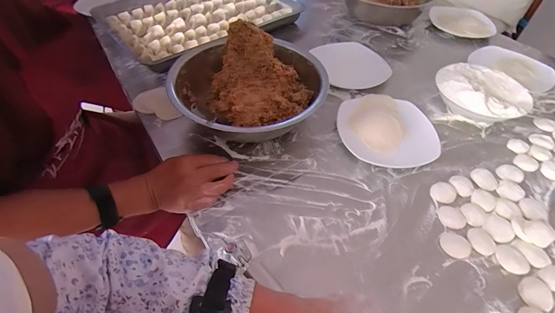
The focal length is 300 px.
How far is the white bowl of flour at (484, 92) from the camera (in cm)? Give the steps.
Edges: (435, 80), (533, 108)
Physical size ≈ 21.0 cm
Size in pixels = √((533 − 435)² + (108 − 80)²) = 102 px
Distance = focal length × physical size ÷ size in pixels = 300 × 21.0 ÷ 102 = 61.8 cm
